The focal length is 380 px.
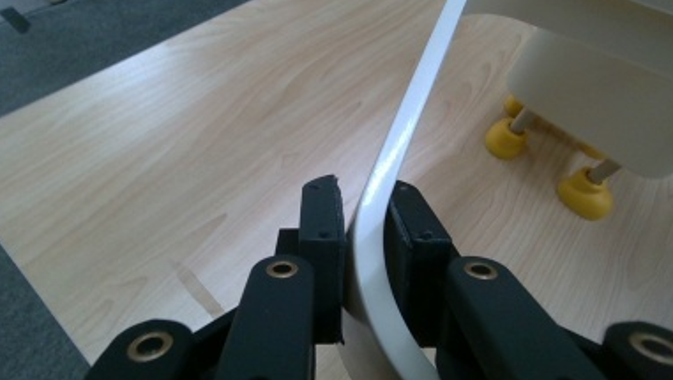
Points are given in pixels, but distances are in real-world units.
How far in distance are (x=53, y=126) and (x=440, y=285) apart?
13.92 inches

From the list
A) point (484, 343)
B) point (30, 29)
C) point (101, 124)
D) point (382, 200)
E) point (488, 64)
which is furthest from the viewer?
point (30, 29)

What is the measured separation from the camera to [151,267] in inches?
10.45

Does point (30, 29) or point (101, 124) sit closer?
point (101, 124)

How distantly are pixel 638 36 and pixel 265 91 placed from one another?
11.17 inches

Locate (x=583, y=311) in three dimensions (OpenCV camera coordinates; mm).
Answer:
(193, 95, 306)

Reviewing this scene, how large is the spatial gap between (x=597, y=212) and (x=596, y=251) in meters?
0.035

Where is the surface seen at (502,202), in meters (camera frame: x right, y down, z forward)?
(0.148, 0.011, 0.348)

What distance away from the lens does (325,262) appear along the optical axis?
0.076m

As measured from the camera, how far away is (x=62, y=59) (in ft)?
3.816

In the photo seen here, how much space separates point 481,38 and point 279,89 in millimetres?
267

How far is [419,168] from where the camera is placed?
13.85 inches

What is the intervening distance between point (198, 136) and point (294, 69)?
0.408 ft

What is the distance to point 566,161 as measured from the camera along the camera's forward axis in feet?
1.269

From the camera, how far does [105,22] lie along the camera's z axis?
4.183 feet

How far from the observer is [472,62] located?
0.442m

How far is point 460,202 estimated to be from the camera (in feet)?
1.118

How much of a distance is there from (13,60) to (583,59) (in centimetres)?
148.3

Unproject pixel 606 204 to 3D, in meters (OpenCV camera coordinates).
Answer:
(0.238, 0.012, 0.346)

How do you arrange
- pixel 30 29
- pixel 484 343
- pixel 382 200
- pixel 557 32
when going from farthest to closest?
pixel 30 29 > pixel 557 32 > pixel 382 200 > pixel 484 343

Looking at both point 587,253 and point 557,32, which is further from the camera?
point 587,253

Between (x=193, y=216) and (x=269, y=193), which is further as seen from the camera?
(x=269, y=193)

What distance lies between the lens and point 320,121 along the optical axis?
361 millimetres
